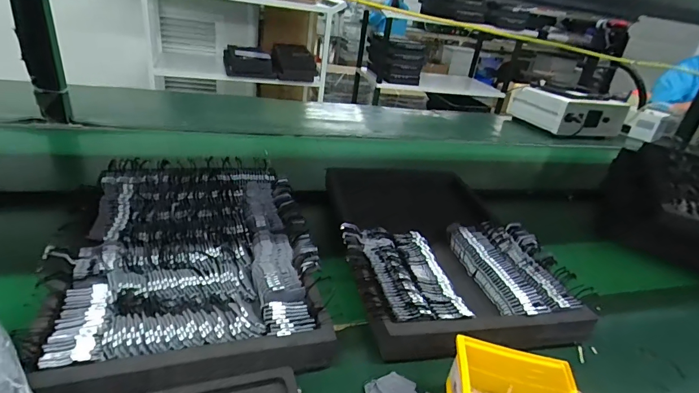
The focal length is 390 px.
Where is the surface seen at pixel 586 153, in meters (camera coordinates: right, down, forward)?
(0.590, -0.107, 0.967)

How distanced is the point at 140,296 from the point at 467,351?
0.357 m

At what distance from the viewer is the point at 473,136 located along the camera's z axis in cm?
132.4

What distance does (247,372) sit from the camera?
0.399 metres

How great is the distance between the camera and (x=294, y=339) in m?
0.415

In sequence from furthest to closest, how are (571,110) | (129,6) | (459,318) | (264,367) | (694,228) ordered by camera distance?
(129,6) > (571,110) > (694,228) > (459,318) > (264,367)

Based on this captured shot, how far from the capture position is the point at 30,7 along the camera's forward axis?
0.765 m

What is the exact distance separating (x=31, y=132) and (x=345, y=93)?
85.13 inches

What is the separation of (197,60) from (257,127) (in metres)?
0.816

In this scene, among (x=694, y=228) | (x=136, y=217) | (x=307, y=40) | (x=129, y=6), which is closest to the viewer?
(x=136, y=217)

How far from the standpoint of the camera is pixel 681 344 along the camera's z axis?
0.522 metres

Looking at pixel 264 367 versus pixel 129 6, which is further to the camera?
pixel 129 6

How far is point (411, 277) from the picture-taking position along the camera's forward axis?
0.518 metres

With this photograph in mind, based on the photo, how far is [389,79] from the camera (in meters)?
2.261

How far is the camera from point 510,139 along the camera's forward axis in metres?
1.221

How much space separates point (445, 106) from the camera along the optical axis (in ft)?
6.970

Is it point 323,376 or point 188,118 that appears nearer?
point 323,376

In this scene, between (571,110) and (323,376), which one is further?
(571,110)

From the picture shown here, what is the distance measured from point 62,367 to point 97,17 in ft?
6.798

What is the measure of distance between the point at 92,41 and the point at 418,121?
1.682m

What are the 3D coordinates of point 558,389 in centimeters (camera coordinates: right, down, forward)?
(22.2, 20.5, 41.3)

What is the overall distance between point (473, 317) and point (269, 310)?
242 mm

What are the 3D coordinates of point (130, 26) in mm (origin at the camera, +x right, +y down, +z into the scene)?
(-1088, -842, 1930)
